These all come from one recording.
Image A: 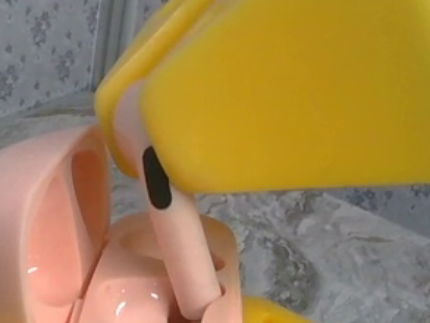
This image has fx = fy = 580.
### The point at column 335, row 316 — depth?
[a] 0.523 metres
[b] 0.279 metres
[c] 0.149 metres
a

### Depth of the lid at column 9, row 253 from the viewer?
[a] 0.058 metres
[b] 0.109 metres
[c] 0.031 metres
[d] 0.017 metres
a

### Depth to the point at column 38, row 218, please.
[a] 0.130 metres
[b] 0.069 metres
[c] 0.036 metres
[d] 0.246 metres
b

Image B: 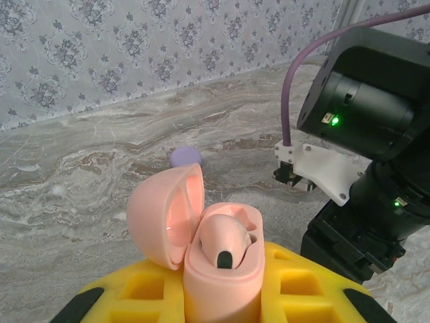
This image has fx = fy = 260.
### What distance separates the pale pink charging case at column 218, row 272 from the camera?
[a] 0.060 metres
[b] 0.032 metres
a

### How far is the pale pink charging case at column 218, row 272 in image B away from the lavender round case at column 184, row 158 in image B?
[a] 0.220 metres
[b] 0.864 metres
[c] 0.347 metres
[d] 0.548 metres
c

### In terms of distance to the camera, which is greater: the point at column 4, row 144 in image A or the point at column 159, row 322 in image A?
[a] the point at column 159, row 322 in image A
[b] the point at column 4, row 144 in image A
b

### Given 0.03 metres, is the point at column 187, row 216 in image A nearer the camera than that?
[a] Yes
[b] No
b

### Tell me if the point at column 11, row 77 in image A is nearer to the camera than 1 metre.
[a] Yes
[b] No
a

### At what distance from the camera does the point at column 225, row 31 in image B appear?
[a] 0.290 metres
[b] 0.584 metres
b

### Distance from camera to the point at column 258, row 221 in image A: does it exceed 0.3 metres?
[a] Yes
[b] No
a

